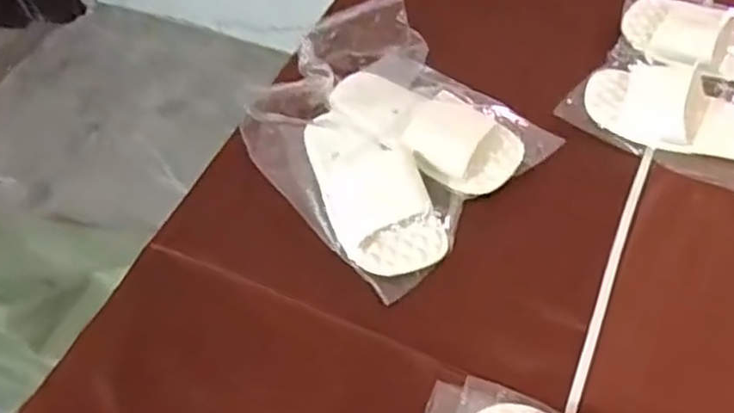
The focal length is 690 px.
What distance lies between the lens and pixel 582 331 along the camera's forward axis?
24.23 inches

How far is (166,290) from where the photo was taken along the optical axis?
66.9 centimetres

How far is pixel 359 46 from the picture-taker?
0.768m

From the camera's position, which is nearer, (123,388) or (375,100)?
(123,388)

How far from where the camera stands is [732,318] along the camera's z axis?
2.084 feet

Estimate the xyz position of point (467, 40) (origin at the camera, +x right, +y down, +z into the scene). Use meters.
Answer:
(0.129, -0.210, 0.857)

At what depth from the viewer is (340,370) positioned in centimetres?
63.1

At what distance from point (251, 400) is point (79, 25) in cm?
188.4

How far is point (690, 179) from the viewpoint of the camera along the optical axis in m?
0.677

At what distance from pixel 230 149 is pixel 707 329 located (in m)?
0.535

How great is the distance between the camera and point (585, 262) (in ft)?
2.145

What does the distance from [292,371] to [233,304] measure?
88 millimetres

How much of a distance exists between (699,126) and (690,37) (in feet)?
0.383

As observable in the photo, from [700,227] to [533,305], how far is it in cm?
19.2

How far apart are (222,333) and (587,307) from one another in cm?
34.1

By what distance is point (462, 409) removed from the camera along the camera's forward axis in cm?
57.0

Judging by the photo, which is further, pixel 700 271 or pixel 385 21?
pixel 385 21

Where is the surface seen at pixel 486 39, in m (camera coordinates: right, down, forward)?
(0.154, -0.213, 0.858)

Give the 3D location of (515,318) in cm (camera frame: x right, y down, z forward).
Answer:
(14.2, 10.6, 64.0)

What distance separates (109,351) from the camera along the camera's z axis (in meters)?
0.646

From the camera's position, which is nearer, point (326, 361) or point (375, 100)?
point (326, 361)
